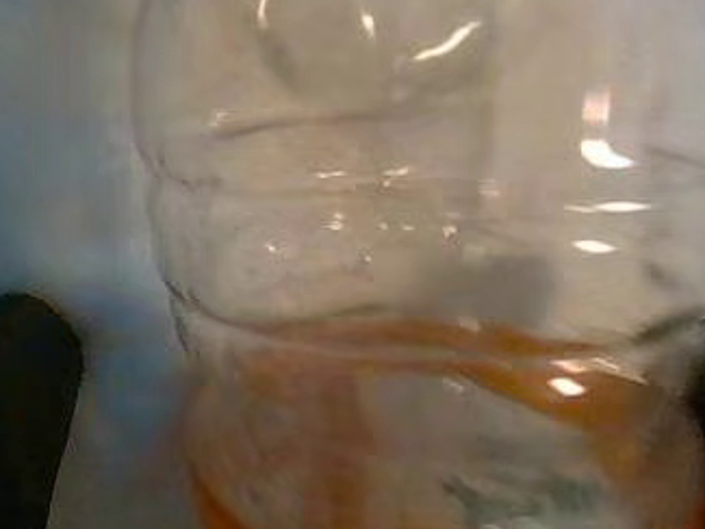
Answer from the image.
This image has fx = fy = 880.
> Work out how far the spot at pixel (57, 198) is from the camera's viewpoint. (Unit: m) Leave out the unit.
0.09
> Distance of the spot at pixel (142, 454) relative to the spot at pixel (276, 504), in m? Leave out the unit.
0.03
> So how far away from us is the spot at pixel (81, 126) in this picture, in m? Leave out the unit.
0.09
